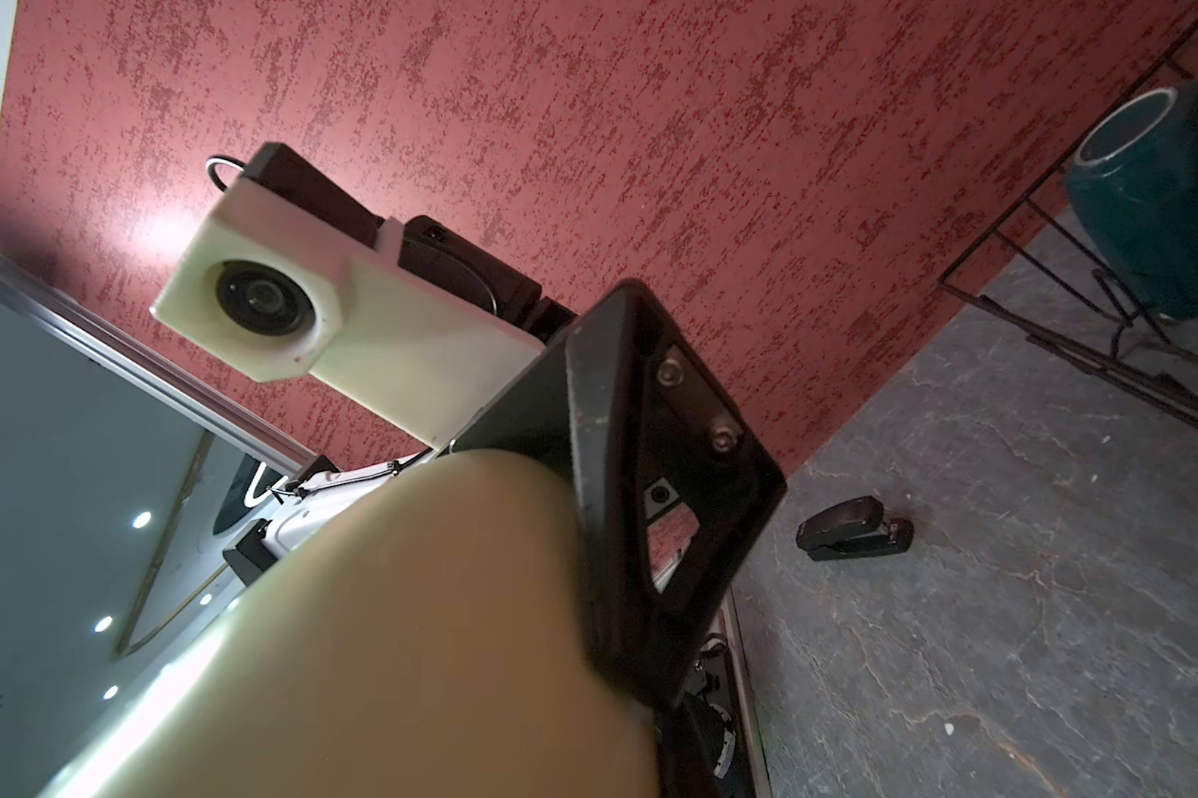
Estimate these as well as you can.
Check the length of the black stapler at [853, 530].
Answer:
roughly 10.3 cm
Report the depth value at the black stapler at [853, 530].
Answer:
roughly 44.6 cm
